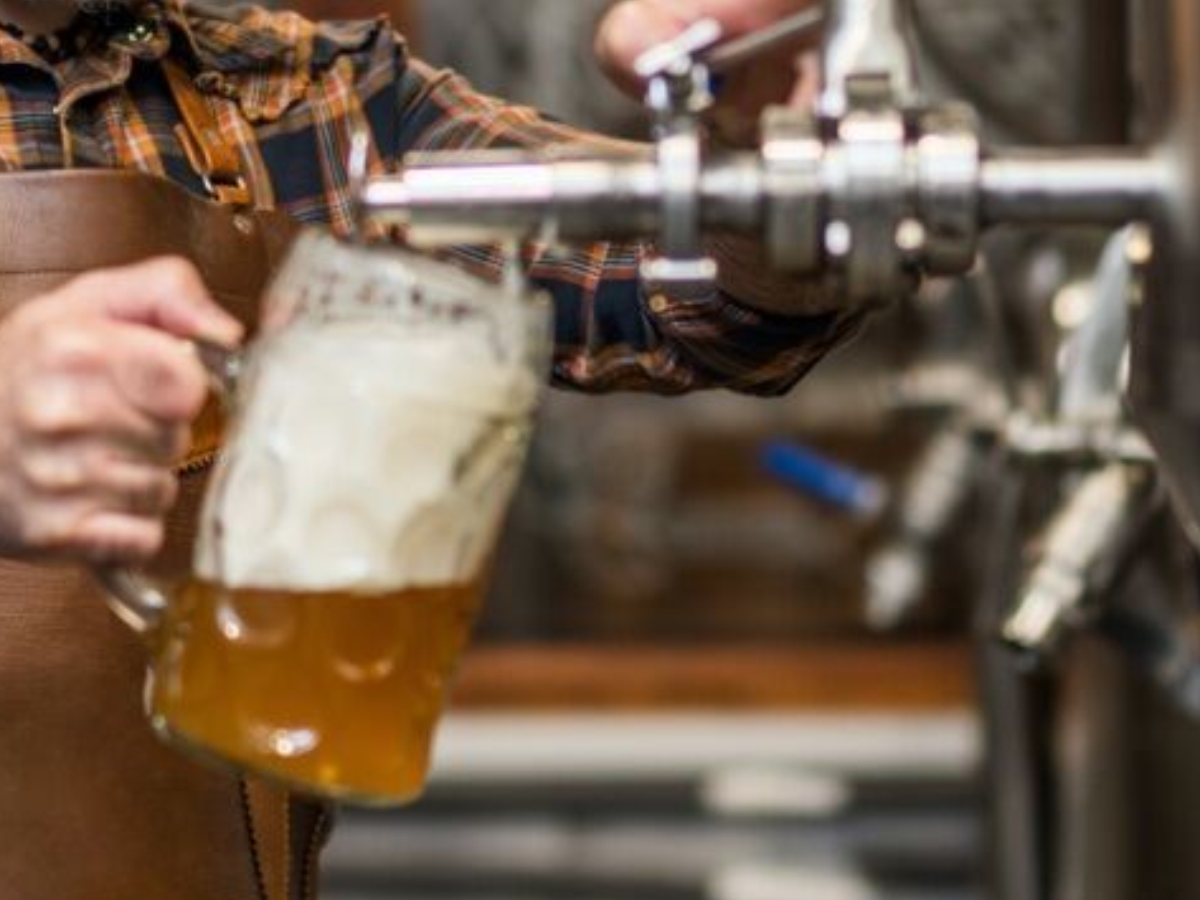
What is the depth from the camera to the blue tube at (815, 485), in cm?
293.6
